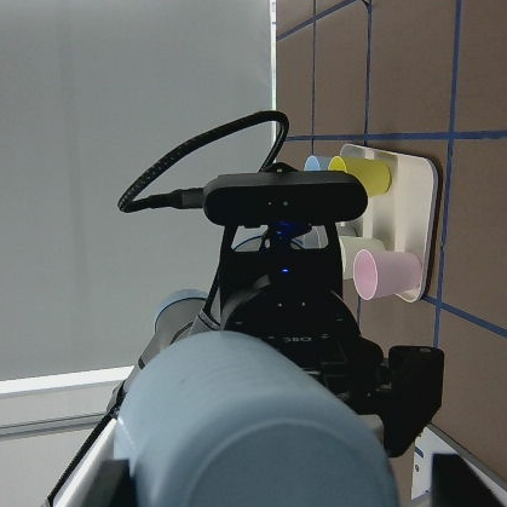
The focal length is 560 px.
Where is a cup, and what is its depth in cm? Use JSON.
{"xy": [384, 274], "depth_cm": 82.6}
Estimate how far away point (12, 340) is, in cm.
230.8
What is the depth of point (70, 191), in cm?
222.0
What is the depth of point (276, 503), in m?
0.135
